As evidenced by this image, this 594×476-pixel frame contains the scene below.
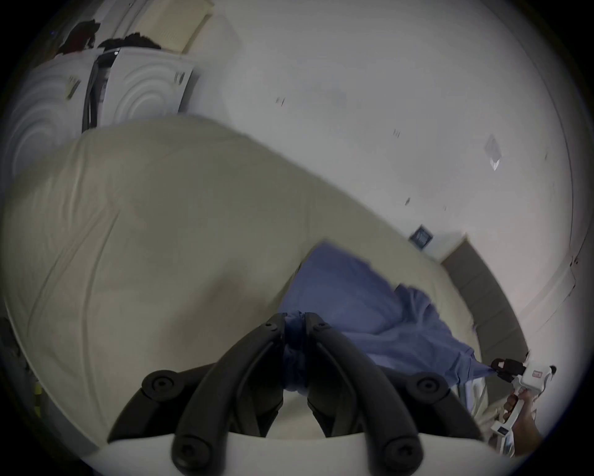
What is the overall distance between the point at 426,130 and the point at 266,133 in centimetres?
98.3

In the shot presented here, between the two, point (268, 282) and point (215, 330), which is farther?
point (268, 282)

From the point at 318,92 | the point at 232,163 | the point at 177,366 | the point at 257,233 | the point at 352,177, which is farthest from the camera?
the point at 352,177

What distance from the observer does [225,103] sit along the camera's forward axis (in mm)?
836

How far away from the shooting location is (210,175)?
14.38 inches

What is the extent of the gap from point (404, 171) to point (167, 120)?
127.1 centimetres

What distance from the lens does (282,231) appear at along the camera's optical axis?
1.166ft

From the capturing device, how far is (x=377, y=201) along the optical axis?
1078 millimetres

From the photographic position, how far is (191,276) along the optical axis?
0.203 metres

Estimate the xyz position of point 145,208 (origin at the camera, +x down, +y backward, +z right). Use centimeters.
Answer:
(-5.0, -22.1, -25.4)

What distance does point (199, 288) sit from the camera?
197 mm

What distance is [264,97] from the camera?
80.1cm

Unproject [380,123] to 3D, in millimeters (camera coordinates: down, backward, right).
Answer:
(-654, -784, 473)

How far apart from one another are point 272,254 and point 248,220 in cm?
8.5

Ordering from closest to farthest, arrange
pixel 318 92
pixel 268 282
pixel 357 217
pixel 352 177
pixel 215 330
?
pixel 215 330, pixel 268 282, pixel 357 217, pixel 318 92, pixel 352 177

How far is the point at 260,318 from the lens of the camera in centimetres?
21.4

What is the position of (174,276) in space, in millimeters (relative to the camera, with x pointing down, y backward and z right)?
(49, -188, -159)

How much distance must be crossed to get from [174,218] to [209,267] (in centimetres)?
11.0

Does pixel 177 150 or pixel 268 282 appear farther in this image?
pixel 177 150

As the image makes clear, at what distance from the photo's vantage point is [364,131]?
0.837m

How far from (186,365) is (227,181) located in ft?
1.225

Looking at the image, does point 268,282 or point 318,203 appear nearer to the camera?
point 268,282

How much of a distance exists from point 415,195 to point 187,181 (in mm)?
1239
